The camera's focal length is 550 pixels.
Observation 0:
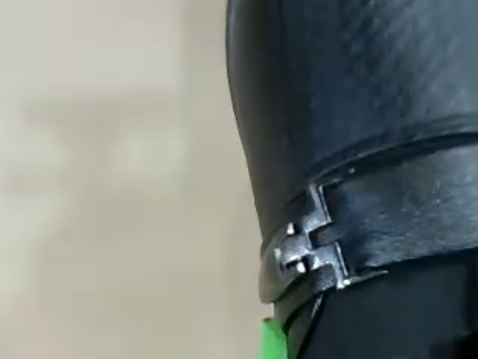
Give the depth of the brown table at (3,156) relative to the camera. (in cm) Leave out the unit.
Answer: 26.0
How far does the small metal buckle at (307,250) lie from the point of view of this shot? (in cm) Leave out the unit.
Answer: 11.3
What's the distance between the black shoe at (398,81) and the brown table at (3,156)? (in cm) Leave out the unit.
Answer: 21.3
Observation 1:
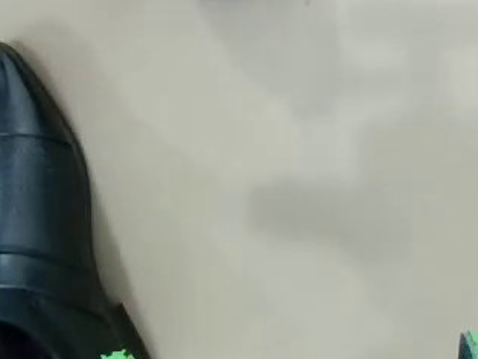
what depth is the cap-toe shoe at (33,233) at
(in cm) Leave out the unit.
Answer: 30.6
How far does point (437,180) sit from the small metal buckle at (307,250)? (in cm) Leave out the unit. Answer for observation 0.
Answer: 3.0
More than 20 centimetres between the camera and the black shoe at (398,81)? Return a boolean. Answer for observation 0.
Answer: False
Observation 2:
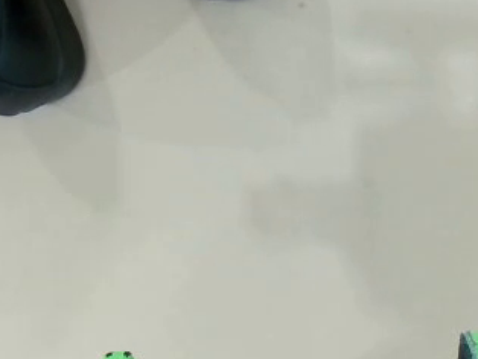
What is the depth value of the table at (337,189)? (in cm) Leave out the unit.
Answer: 31.7
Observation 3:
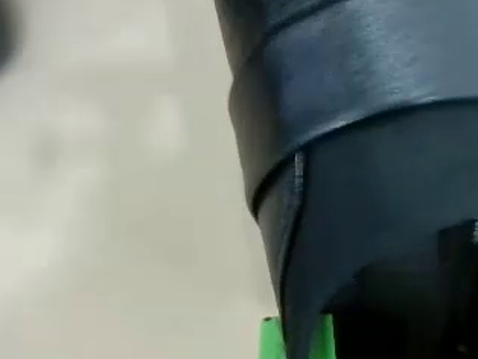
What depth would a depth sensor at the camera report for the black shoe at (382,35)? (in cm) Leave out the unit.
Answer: 9.4
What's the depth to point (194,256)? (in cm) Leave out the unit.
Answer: 29.3
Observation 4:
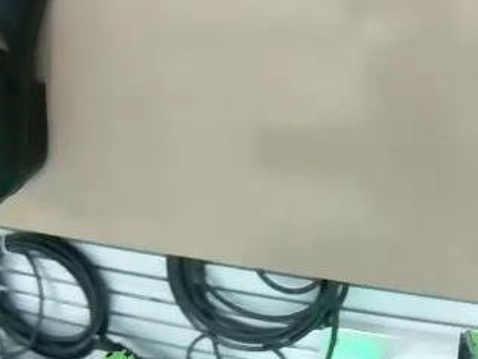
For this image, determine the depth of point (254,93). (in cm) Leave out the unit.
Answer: 32.6
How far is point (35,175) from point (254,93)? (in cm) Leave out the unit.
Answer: 18.0
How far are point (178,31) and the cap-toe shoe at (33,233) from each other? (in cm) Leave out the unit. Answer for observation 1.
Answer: 14.6
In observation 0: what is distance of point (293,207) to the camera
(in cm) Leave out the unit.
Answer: 11.9
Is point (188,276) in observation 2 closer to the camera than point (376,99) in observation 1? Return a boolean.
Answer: False
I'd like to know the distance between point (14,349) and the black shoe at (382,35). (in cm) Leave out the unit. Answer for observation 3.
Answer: 26.8
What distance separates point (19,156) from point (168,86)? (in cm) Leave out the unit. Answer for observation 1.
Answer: 10.0
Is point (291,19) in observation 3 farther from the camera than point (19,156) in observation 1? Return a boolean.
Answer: False
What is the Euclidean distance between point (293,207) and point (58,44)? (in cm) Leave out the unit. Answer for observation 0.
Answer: 19.1
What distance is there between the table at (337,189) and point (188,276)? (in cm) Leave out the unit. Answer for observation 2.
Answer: 11.3
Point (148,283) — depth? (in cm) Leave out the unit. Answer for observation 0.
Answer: 28.0
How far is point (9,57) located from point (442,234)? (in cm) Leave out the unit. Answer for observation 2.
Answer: 26.2
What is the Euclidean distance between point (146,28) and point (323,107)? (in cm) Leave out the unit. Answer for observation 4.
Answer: 11.8
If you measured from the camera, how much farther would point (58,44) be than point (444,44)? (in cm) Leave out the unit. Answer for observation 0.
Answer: 15.4
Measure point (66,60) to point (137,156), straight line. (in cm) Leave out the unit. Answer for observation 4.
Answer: 8.1
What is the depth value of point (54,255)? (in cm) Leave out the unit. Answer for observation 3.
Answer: 28.0
